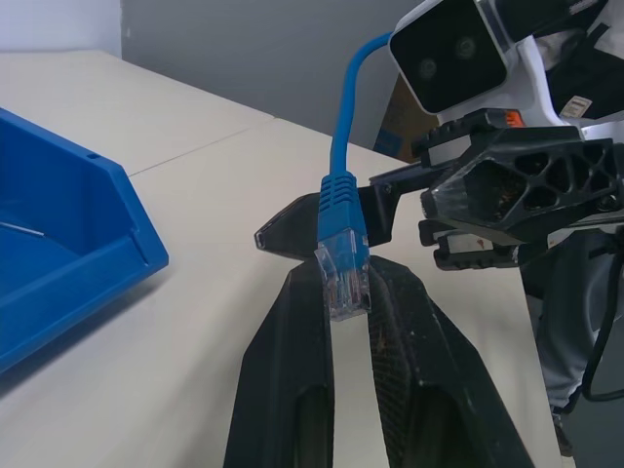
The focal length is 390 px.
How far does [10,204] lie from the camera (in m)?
0.263

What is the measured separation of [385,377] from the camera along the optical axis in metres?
0.071

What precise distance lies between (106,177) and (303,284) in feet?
0.561

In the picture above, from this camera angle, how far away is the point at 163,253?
0.727 ft

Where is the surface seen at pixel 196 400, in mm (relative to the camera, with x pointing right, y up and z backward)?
(-59, -84, -194)

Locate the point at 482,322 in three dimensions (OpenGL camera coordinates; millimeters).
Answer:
(136, -70, -307)

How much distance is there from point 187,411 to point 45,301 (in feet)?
0.272

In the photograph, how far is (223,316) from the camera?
0.798ft

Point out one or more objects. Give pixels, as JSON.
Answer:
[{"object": "clear plug", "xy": [341, 278]}]

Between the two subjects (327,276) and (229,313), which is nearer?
(327,276)

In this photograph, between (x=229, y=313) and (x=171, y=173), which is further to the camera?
(x=171, y=173)

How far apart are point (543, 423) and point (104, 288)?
0.885ft

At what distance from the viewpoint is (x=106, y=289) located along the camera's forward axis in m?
0.186

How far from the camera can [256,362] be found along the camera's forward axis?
64mm

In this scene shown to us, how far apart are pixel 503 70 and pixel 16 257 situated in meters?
0.279

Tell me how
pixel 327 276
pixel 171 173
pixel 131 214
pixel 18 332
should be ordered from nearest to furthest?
pixel 327 276 < pixel 18 332 < pixel 131 214 < pixel 171 173

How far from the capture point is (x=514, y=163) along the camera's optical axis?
102 mm

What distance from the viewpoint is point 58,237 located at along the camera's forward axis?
0.813 ft
